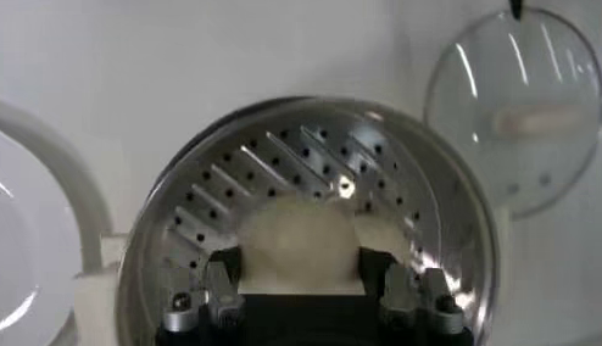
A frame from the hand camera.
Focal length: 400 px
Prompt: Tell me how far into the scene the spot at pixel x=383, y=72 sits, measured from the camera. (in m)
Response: 0.512 m

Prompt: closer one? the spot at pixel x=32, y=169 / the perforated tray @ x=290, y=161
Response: The perforated tray @ x=290, y=161

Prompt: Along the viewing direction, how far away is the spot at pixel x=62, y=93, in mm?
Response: 423 mm

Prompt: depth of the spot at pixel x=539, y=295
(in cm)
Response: 63.6 cm

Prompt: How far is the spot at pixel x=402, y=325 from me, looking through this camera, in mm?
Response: 150 mm

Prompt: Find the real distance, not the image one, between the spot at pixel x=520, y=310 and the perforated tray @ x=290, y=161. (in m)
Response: 0.498 m

